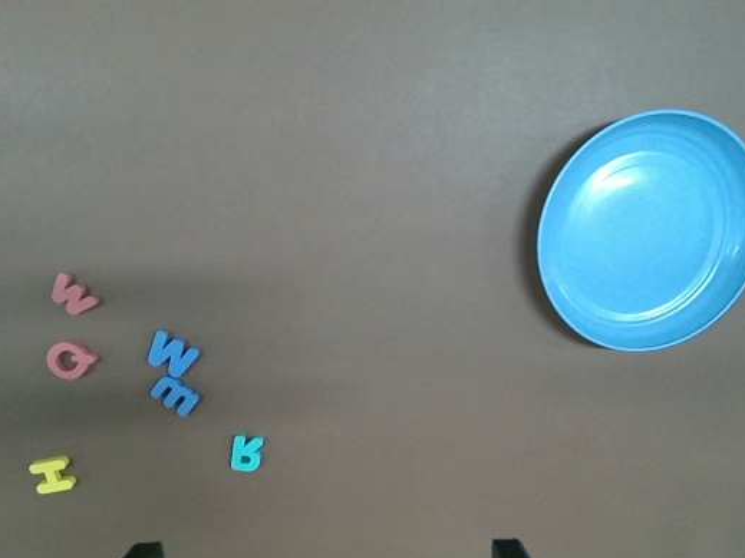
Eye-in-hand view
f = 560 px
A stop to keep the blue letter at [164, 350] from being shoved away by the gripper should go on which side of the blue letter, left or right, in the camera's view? left
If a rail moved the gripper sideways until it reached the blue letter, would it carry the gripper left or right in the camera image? left
